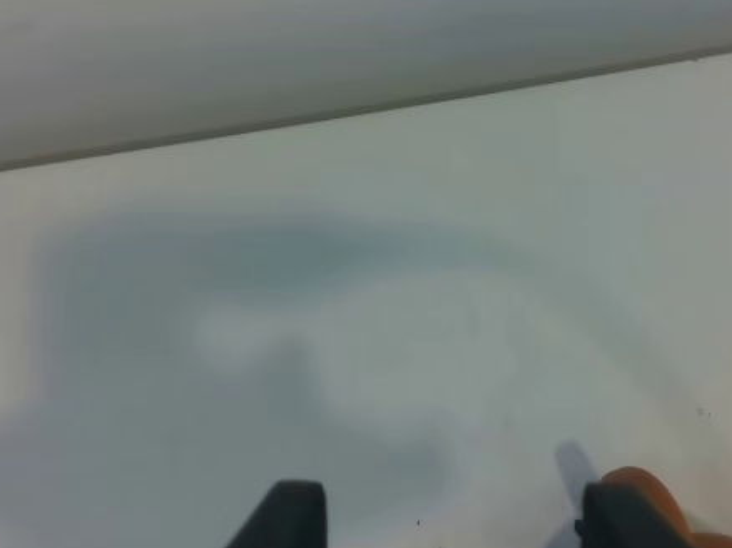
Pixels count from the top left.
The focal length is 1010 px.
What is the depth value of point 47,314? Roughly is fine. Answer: about 0.41 m
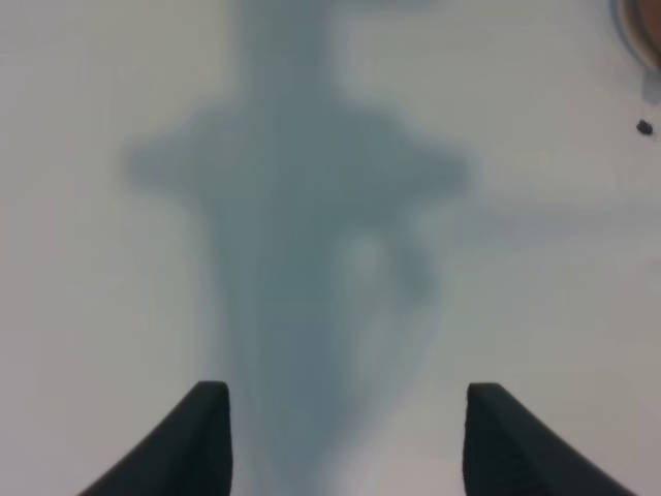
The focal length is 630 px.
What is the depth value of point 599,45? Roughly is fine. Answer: about 0.35 m
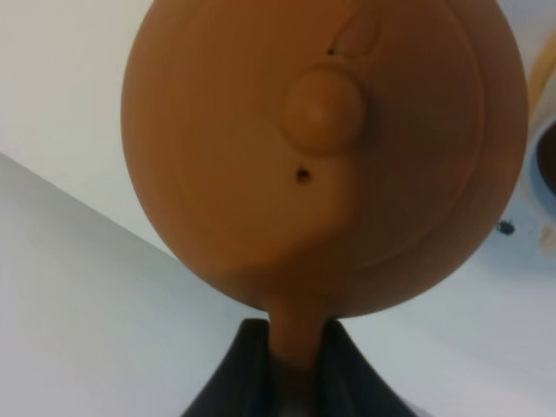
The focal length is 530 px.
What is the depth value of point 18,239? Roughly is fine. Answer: about 0.42 m
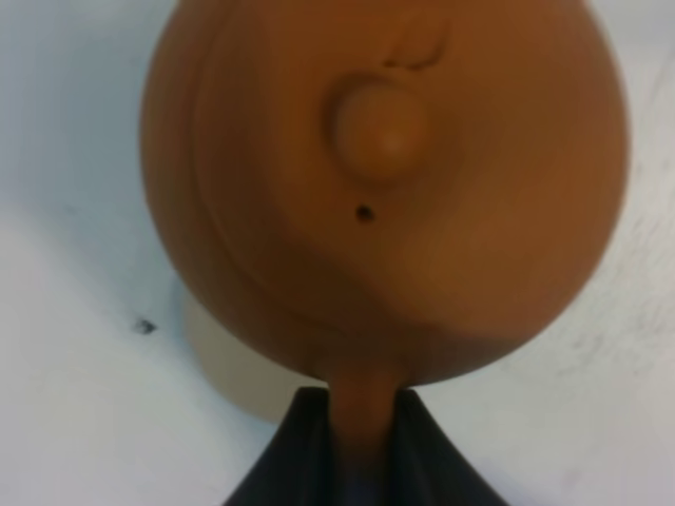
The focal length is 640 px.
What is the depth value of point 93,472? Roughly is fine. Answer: about 0.35 m
